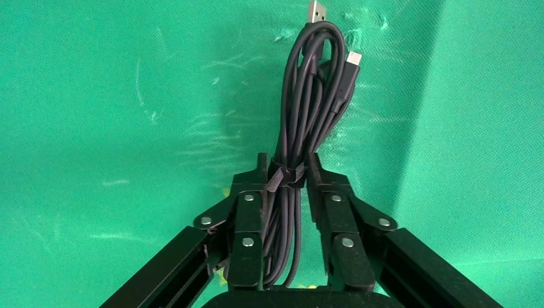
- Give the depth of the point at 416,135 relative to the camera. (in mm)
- 181 millimetres
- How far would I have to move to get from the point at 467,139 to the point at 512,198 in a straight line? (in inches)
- 2.1 inches
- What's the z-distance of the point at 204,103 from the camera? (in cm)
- 18.2 centimetres
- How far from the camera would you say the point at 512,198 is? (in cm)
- 18.7 centimetres
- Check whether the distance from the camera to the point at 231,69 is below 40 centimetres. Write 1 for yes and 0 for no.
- 1
